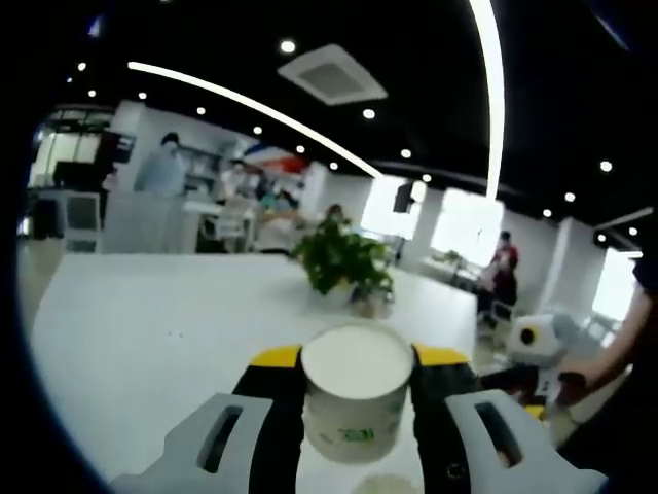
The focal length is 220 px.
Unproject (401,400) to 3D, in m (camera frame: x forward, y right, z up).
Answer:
(0.084, 0.023, -0.069)

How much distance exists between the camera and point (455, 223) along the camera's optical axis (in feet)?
15.904

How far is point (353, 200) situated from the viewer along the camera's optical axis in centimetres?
608.1

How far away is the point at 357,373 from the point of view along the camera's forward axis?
0.085 meters

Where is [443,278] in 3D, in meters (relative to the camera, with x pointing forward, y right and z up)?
(3.099, 1.389, -0.374)

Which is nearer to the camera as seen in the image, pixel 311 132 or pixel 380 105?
pixel 380 105

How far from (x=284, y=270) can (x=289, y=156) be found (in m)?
5.235

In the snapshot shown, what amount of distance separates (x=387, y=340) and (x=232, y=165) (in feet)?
17.664

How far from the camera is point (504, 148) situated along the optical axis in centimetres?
264.5

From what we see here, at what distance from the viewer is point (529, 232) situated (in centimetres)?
392.2

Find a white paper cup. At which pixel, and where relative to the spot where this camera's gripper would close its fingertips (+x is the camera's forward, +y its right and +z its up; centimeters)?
(357,403), offset (-4.9, 0.5, -1.1)

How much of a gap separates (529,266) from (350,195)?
5.183m

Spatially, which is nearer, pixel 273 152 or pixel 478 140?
pixel 478 140

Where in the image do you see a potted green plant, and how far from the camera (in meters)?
[344,262], 0.714 meters

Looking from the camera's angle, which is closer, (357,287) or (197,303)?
(197,303)

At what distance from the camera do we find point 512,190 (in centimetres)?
366.7

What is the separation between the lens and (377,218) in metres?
5.639

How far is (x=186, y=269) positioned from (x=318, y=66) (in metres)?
2.101

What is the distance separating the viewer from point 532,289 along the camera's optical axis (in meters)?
3.798

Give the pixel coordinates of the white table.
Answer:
[154,329]
